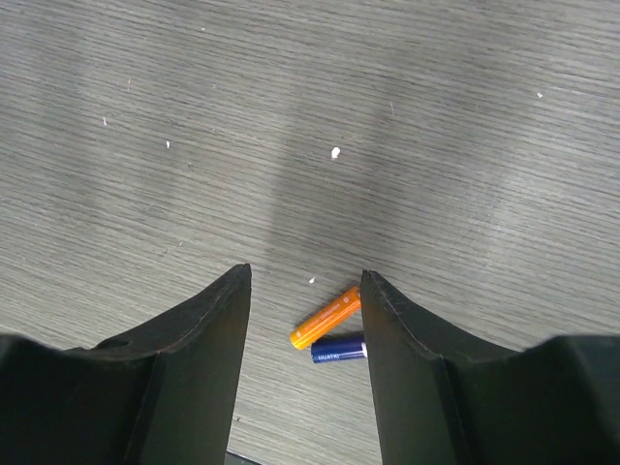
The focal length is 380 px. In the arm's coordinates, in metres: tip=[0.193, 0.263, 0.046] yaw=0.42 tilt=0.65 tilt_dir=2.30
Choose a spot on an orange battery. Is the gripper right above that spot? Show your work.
Orange battery: at (347, 304)
Going straight down, the gripper lands at: (321, 253)
Offset right in the picture: about 0.013 m
Offset up in the picture: about -0.024 m
Picture right, in the arm's axes = (cos(yaw), sin(yaw)) = (cos(0.42), sin(0.42)) = (0.913, 0.408)
Picture up, in the arm's axes = (-sin(yaw), cos(yaw)) = (-0.408, 0.913)
Move = offset right * picture right + offset up * picture up = 0.013 * (0.913, 0.408) + (-0.024) * (-0.408, 0.913) = (0.022, -0.017) m
New position = tip + move = (0.193, 0.263) + (0.022, -0.017) = (0.215, 0.246) m
Length of the move = sqrt(0.022^2 + (-0.017)^2) = 0.028 m
Lined up (within 0.02 m)? 0.028 >= 0.02, so no
